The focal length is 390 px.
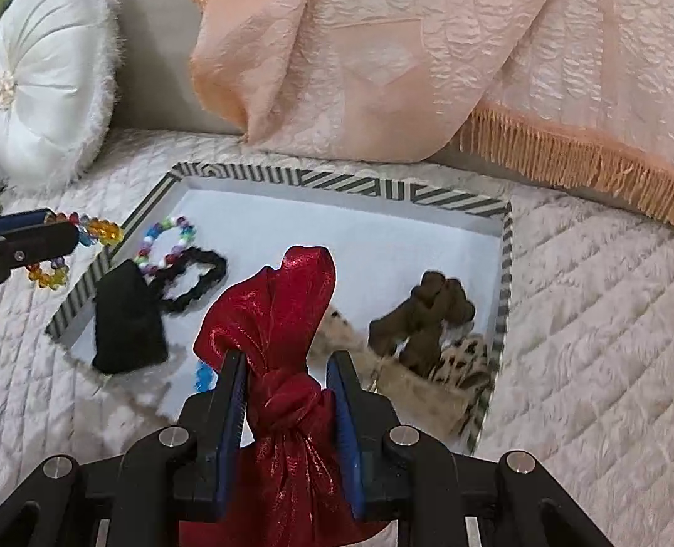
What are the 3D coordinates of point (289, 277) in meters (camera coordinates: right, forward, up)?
(-0.015, 0.124, -0.001)

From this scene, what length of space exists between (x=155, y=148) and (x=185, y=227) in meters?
0.240

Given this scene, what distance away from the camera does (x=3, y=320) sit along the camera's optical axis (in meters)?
0.318

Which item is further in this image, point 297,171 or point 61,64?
point 61,64

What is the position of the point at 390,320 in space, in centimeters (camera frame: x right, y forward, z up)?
(3.4, 24.0, -2.9)

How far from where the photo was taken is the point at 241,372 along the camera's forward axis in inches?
4.18

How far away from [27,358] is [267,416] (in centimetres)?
33.1

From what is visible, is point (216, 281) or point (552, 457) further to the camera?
point (216, 281)

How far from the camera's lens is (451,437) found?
197 mm

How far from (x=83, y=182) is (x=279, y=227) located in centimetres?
35.8

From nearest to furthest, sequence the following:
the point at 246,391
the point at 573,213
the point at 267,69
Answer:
the point at 246,391, the point at 573,213, the point at 267,69

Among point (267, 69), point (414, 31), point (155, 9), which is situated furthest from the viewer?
point (155, 9)

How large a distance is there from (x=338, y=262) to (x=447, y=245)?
0.088 metres

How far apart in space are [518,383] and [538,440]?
1.60 inches

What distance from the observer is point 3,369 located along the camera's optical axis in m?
0.274

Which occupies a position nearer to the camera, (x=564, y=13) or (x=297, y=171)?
(x=564, y=13)

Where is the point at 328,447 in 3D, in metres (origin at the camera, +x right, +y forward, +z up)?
(-0.001, 0.096, -0.046)

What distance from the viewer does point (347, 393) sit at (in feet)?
0.313

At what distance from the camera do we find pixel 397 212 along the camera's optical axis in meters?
0.319

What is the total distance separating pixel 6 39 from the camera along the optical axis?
35.1 centimetres

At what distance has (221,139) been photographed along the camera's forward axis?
1.601ft

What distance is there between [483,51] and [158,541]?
317 millimetres

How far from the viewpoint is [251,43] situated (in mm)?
326
